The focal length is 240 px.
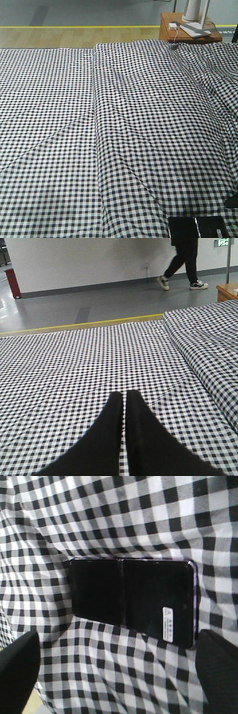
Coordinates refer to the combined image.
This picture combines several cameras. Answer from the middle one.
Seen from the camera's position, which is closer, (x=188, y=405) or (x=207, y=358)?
(x=188, y=405)

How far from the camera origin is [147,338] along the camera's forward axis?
4.109ft

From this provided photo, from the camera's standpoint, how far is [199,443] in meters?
0.648

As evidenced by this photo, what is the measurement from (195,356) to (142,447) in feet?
2.982

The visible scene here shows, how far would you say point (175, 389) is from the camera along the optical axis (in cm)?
85.4

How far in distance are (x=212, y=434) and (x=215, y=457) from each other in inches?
2.94

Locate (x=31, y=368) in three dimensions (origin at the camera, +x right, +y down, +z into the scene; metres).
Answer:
(-0.395, 0.052, 1.128)

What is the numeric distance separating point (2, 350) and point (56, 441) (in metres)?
0.831

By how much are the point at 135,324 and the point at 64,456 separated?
4.617 feet

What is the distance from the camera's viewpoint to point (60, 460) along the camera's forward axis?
2.60 inches

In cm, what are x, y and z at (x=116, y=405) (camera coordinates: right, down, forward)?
(-0.1, 2.0, 10.2)

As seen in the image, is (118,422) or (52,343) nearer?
(118,422)

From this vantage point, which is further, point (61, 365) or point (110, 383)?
point (61, 365)

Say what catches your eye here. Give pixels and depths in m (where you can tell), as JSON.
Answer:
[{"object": "person", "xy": [190, 260]}, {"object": "bed", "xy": [70, 366], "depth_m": 1.100}]

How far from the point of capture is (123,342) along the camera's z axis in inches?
49.40

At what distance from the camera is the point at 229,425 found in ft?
2.229

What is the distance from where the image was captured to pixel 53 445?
2.319ft

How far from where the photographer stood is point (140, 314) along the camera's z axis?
315.5 cm
